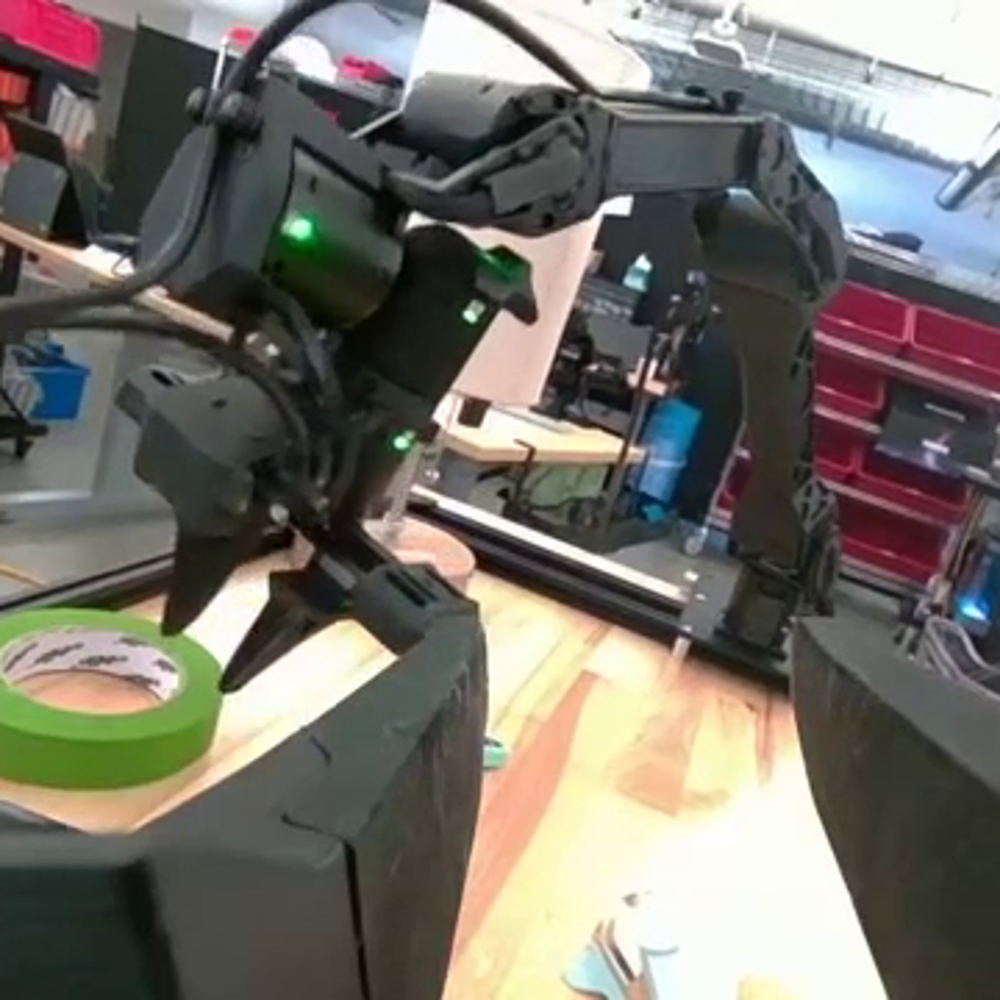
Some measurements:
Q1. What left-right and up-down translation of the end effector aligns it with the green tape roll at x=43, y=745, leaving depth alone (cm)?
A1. That's 22.6 cm to the left and 16.2 cm down.

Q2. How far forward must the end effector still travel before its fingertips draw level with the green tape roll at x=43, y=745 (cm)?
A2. Around 21.5 cm to go.

